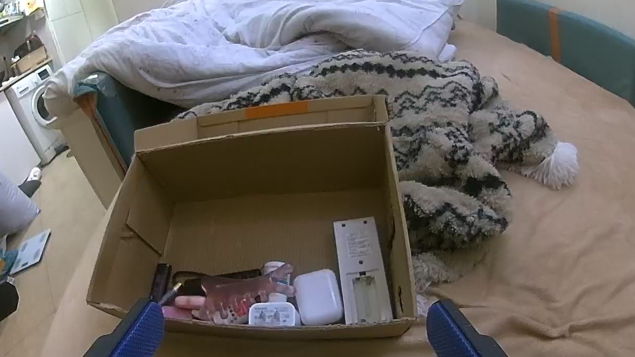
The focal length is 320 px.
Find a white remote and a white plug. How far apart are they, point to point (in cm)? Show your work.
White remote: pixel (362, 267), depth ≈ 30.0 cm
White plug: pixel (274, 313), depth ≈ 26.8 cm
Offset in the image plane ≈ 9.0 cm
Depth offset = 30.0 - 26.8 = 3.2 cm
Straight-line distance = √(offset in the image plane² + depth offset²) = √(9.0² + 3.2²) = 9.6 cm
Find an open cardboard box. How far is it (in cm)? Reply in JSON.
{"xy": [249, 174], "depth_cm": 36.0}
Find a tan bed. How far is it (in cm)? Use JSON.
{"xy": [558, 293], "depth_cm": 24.2}
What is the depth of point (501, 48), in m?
0.933
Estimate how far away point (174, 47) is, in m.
0.572
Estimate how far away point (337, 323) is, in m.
0.287
